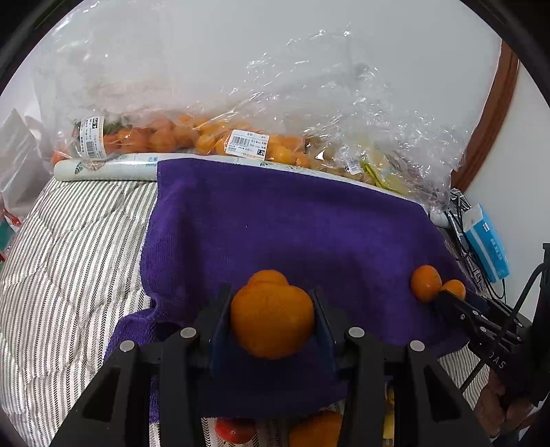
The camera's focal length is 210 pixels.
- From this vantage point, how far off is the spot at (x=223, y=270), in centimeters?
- 16.5cm
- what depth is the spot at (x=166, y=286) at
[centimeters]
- 11.2cm
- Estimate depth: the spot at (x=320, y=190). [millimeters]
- 233mm
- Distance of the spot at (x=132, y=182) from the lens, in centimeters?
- 21.1cm
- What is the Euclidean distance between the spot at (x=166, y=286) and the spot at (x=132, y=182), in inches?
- 6.9in
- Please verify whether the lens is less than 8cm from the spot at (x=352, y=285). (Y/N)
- N
